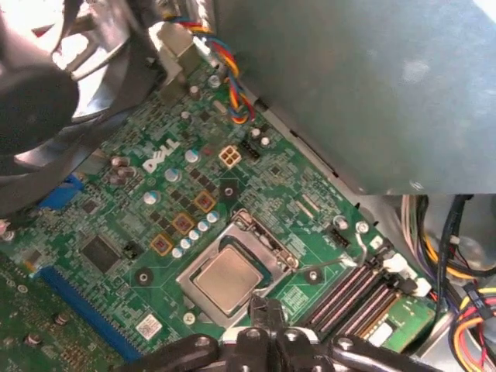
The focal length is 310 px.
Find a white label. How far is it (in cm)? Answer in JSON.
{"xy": [150, 325], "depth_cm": 19.2}
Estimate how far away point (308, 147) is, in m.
0.204
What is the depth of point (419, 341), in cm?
18.5
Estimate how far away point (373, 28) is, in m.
0.082
